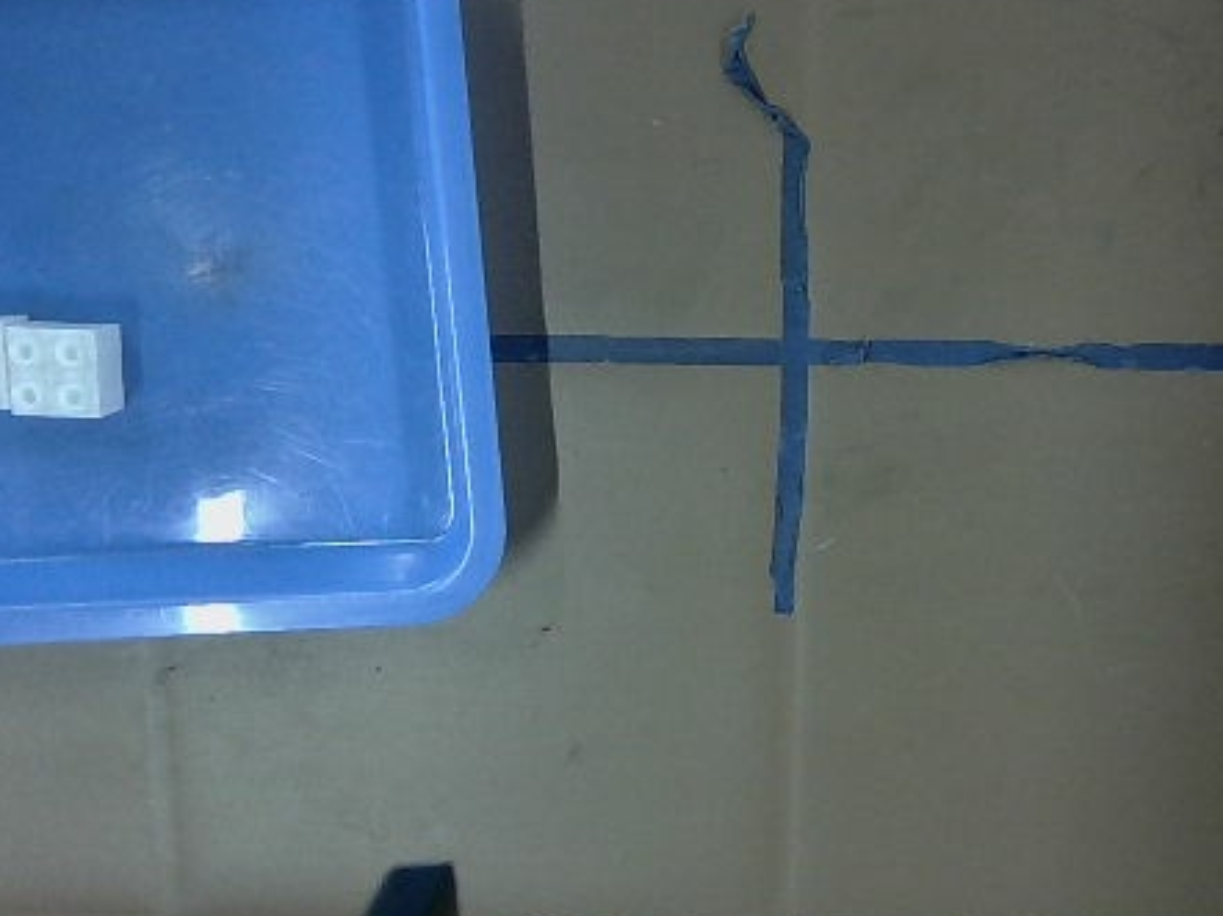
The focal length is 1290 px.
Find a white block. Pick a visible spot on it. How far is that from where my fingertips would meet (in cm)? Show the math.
Where the fingertips would meet: at (841, 886), depth ≈ 16.0 cm
White block: at (62, 361), depth ≈ 45.7 cm
Forward = object depth - fingertip depth = 45.7 - 16.0 = 29.7 cm
Right of the fingertips ≈ -25.5 cm
Down from the fingertips ≈ -8.0 cm
Total distance = sqrt(forward^2 + right^2 + down^2) = sqrt(29.7^2 + (-25.5)^2 + (-8.0)^2) = 40.0 cm
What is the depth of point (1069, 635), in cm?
49.5
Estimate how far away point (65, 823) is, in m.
0.515
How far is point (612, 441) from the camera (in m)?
0.481
